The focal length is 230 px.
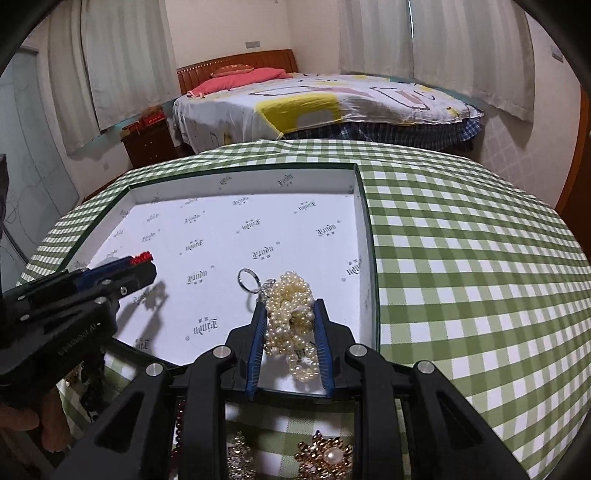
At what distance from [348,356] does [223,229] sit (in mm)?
181

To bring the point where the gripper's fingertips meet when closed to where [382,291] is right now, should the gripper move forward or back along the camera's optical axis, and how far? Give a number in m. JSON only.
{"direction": "forward", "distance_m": 0.024}

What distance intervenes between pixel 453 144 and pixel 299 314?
128.2cm

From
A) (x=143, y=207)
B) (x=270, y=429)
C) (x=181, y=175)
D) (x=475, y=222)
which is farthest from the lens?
(x=143, y=207)

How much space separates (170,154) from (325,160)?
6.852 feet

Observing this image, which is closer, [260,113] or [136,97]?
[260,113]

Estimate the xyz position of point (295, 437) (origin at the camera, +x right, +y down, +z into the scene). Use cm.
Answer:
(0.4, 10.1, 9.3)

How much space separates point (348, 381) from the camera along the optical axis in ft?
0.21

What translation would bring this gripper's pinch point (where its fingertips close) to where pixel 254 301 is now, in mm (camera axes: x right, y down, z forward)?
(-25, -2, 29)

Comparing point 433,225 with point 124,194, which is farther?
point 124,194

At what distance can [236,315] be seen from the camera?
0.499 feet

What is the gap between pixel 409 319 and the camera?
13.4cm

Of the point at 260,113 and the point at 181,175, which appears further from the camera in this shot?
the point at 260,113

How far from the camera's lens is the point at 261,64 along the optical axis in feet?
6.25

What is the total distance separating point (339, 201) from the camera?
22.9cm

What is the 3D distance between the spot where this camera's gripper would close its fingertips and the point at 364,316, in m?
0.05

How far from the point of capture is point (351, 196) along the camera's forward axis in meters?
0.23

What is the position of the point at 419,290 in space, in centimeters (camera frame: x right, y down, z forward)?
(9.9, 2.8, 14.8)

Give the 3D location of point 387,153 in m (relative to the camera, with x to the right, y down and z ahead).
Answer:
(0.188, -0.189, 0.370)

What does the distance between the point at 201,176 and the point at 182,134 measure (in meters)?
1.82

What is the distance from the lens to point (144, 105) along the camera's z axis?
1.56 m

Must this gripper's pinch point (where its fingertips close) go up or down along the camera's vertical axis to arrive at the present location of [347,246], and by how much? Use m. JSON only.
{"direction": "up", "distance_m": 0.042}

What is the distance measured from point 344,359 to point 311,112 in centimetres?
54.3

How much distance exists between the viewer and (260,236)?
0.677ft

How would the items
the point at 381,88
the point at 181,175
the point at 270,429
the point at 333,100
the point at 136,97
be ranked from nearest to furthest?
1. the point at 270,429
2. the point at 181,175
3. the point at 333,100
4. the point at 381,88
5. the point at 136,97

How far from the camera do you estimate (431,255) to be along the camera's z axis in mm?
169

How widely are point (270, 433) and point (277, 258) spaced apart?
0.13 m
